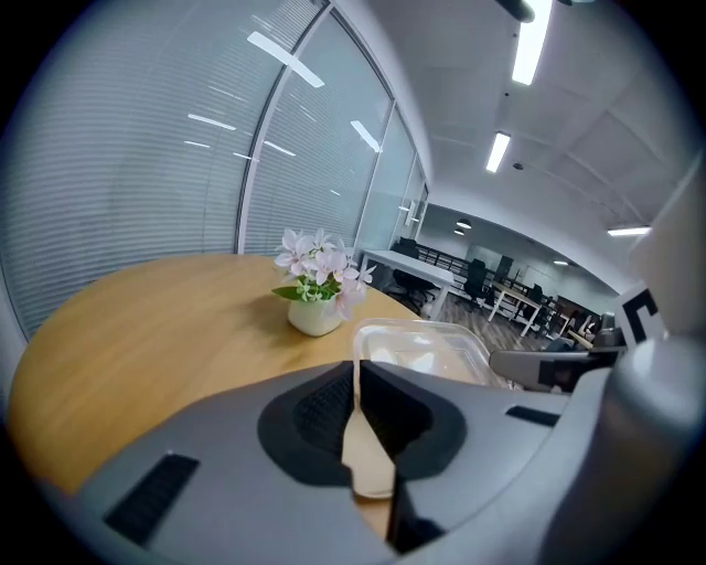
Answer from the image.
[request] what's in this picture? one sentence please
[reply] a gripper is holding a light-coloured flat utensil over a round wooden table, with a clear plastic container and a small pot of pale pink flowers nearby in an office.
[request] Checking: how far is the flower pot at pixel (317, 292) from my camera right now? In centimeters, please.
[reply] 25.3
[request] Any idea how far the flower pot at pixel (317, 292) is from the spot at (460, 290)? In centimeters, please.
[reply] 452.0
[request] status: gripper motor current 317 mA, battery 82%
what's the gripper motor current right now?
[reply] it's 317 mA
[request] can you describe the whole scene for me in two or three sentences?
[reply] it's an office with a round wooden table up close, where a grey and black gripper holds a flat pale utensil near a clear plastic container and some potted flowers. glass partitions with blinds run along the left side. further back there are white desks, black chairs and bright ceiling lights.
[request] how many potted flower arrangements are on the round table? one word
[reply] one
